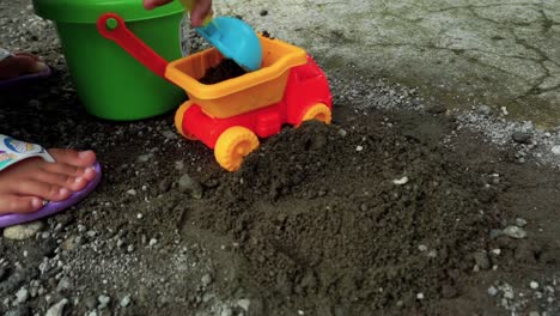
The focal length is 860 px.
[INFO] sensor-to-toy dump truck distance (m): 0.79
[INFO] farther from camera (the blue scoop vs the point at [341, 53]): point at [341, 53]
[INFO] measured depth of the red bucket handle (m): 0.83
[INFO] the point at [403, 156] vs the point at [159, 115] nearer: point at [403, 156]
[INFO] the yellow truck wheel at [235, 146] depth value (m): 0.80
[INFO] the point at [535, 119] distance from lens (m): 0.91
